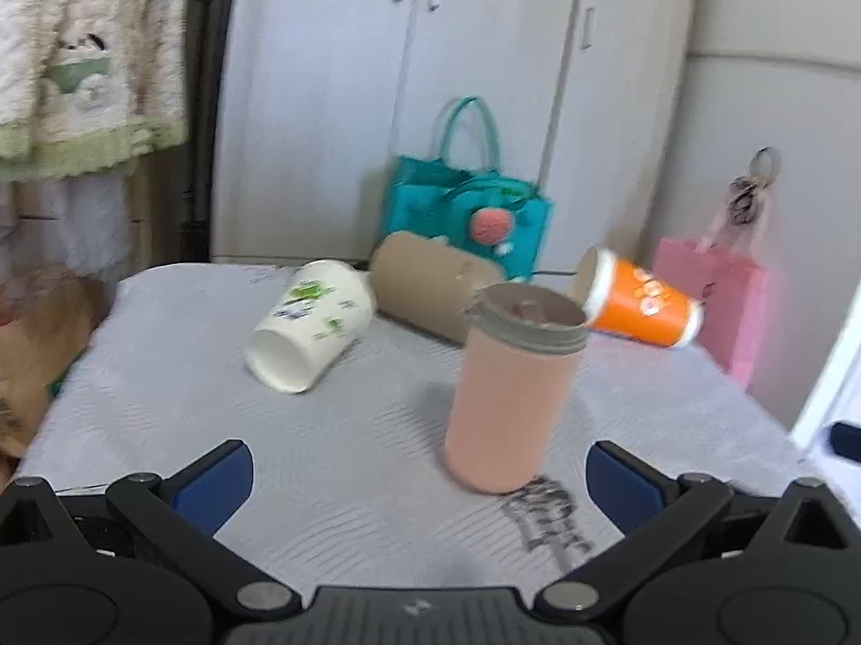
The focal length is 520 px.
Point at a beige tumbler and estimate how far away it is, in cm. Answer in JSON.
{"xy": [525, 344], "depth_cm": 24.4}
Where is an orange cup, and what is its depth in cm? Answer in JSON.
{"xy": [623, 300], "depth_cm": 48.9}
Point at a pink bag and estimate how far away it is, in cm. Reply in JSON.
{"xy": [727, 281], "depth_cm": 89.1}
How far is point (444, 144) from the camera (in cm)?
97.1
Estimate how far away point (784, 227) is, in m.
0.816
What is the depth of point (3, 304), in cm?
78.6
